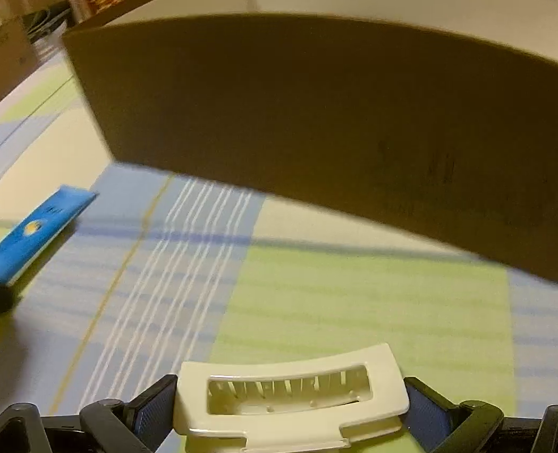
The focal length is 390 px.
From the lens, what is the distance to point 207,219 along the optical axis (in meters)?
0.247

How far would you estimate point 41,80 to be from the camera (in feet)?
1.694

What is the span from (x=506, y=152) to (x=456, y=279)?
75 mm

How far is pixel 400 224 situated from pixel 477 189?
0.053 metres

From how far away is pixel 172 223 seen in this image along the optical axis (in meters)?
0.248

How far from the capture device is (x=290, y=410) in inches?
5.16

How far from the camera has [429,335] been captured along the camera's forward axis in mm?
174

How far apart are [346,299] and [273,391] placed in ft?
0.251

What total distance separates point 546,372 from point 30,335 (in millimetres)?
286

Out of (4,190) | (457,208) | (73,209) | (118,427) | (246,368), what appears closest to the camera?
(118,427)

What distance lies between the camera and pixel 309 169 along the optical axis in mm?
217

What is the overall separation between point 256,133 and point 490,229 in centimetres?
13.3

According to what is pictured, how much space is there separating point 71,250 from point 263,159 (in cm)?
14.5

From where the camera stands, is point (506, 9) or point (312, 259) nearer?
point (312, 259)

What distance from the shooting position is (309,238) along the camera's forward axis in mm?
224

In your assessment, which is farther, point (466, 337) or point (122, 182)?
point (122, 182)

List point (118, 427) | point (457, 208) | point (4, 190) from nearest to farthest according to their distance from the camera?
point (118, 427), point (457, 208), point (4, 190)

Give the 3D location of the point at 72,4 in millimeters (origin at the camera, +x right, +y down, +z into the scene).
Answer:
(-825, -934, 1271)

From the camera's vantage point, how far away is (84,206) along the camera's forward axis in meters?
0.270

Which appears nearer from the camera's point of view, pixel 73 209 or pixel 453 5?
pixel 73 209

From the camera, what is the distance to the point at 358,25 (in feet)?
0.468

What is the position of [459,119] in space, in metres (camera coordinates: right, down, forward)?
(0.074, -0.047, 0.150)

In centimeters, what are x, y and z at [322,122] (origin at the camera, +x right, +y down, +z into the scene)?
(2.1, -5.1, 18.9)
